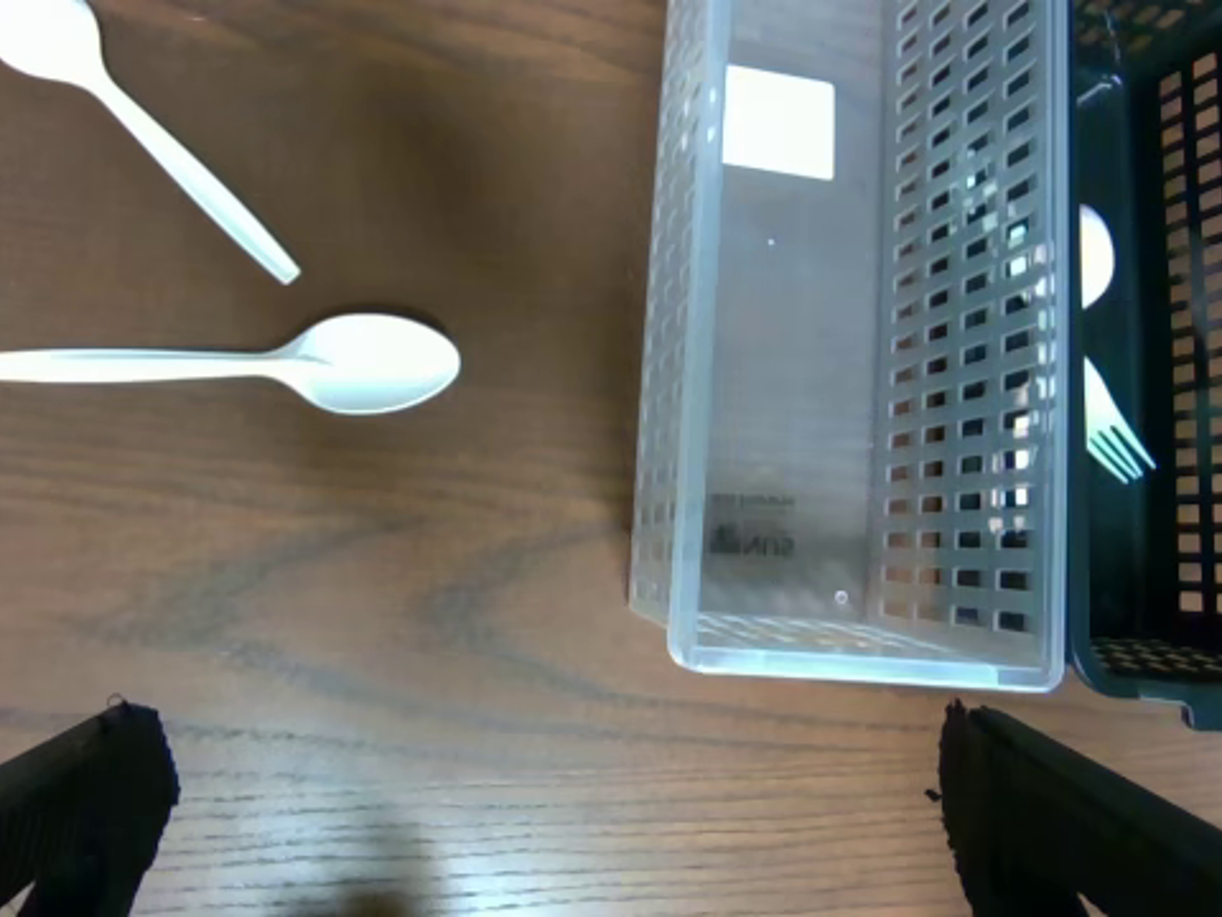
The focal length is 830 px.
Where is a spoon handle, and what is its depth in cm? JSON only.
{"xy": [192, 177], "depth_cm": 30.5}
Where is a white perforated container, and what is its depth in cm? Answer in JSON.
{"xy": [854, 454], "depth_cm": 34.6}
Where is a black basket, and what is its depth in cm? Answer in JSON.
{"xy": [1210, 587], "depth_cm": 33.4}
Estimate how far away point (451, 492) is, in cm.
31.3
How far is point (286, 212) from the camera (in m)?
0.312
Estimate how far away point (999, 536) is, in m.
0.276
